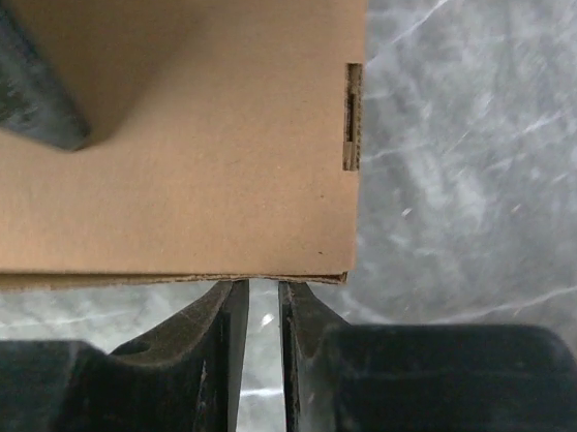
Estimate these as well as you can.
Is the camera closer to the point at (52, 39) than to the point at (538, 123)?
yes
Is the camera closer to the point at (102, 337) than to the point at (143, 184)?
no
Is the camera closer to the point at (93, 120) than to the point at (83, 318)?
yes
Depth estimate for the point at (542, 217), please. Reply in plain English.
The camera depth at the point at (542, 217) is 0.177 m.
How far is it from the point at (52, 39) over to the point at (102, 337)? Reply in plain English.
The straight-line distance between the point at (52, 39) and the point at (102, 337) is 0.121 m.
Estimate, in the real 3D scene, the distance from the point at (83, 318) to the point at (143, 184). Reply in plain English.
From the point at (83, 318) to the point at (143, 184) it is 0.091 m.
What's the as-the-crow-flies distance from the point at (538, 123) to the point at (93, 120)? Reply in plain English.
Straight-line distance, the point at (538, 123) to the point at (93, 120): 0.170 m.
